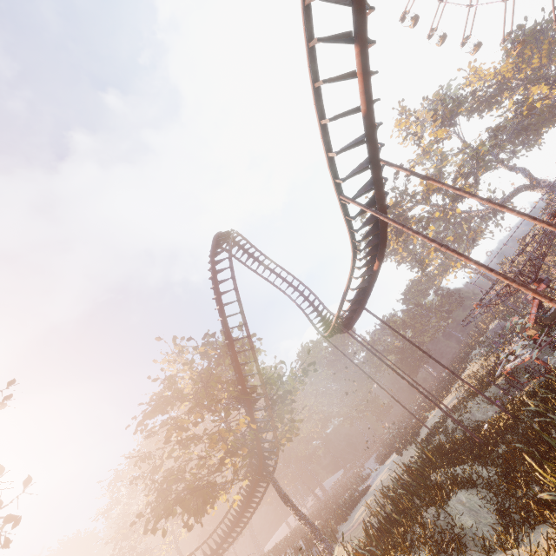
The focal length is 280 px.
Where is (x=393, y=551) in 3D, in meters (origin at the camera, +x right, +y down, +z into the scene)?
(3.94, 9.29, 9.45)

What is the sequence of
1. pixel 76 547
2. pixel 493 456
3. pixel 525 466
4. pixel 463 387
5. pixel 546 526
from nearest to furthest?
pixel 546 526 → pixel 525 466 → pixel 493 456 → pixel 463 387 → pixel 76 547

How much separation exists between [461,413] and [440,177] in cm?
4372

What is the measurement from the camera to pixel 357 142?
876 centimetres

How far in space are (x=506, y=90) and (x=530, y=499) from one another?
3249 inches

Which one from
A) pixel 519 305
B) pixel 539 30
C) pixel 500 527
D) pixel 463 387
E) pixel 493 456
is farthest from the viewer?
pixel 539 30

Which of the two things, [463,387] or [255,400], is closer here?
[255,400]

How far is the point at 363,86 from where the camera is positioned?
7.89m

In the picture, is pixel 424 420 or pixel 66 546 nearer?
pixel 424 420

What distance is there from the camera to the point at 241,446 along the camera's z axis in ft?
66.7

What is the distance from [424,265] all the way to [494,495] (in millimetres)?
41881

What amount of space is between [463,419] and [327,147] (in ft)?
65.6

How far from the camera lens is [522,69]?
56.8m

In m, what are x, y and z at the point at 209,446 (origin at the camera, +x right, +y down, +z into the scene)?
(-4.53, 11.18, 18.48)

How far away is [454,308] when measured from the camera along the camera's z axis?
2717 inches

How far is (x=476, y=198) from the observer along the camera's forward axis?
8609mm

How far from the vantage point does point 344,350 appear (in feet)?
239

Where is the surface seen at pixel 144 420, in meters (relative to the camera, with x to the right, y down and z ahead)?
(-10.46, 11.14, 21.80)

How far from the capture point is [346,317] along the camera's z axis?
17.4m

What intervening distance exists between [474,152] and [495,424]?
132 feet

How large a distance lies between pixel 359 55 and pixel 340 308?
1218cm

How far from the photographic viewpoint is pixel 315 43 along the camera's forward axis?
7555 mm

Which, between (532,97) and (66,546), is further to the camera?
(66,546)
